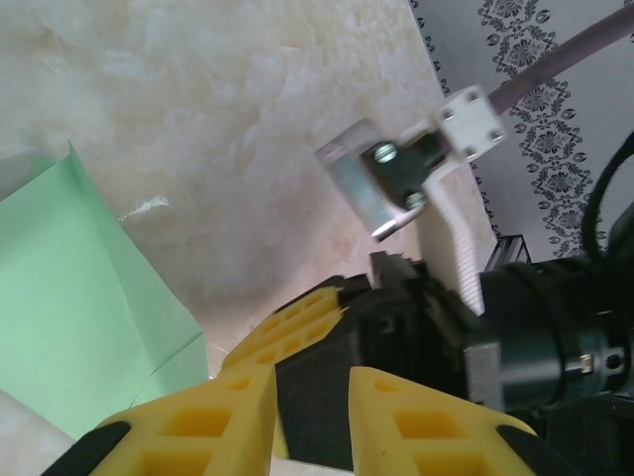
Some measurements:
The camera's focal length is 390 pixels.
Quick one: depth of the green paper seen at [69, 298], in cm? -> roughly 17.2 centimeters
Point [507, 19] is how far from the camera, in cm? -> roughly 45.6 centimeters
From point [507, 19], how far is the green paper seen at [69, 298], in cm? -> roughly 52.9 centimeters
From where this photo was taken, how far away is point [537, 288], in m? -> roughly 0.140 meters
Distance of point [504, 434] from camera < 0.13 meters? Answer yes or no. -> yes
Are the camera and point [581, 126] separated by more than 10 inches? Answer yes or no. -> yes
